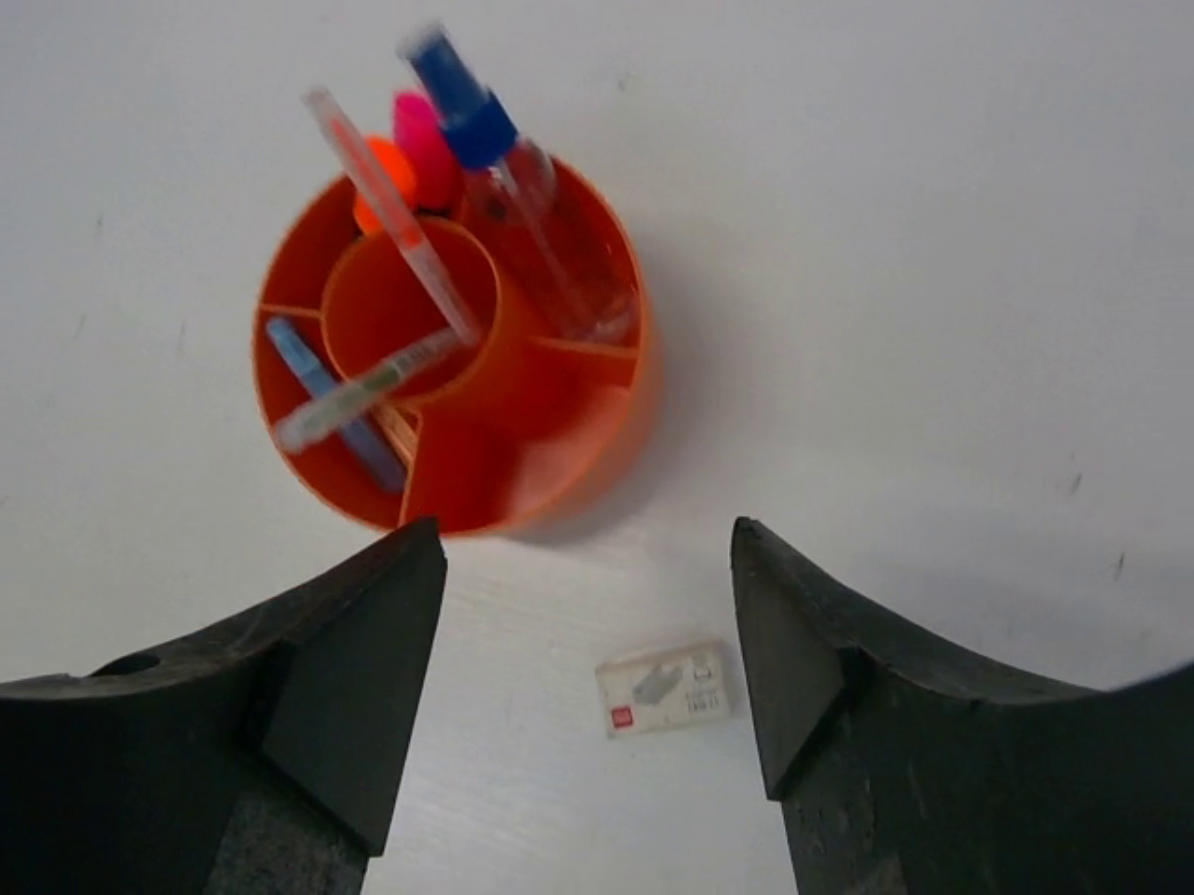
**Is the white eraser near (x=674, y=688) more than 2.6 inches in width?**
No.

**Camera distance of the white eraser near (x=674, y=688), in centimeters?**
30.3 centimeters.

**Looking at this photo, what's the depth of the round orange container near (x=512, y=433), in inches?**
11.8 inches.

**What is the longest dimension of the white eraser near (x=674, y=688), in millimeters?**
51 millimeters.

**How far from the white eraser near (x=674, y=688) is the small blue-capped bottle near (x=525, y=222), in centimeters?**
19.3 centimeters.

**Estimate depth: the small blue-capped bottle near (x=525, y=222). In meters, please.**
0.253 meters.

